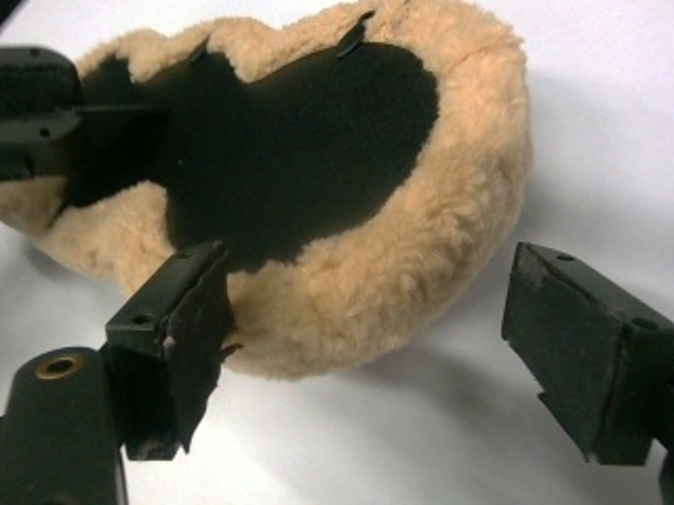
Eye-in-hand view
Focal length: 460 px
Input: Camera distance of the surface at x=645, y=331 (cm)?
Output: ~6.2cm.
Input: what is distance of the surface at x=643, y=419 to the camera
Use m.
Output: ~0.067m.
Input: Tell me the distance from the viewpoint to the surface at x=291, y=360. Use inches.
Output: ~4.1in.
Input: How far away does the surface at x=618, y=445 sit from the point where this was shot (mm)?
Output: ~68mm.
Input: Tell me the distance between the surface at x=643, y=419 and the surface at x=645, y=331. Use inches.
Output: ~0.6in.
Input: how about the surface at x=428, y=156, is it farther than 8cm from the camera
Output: Yes.
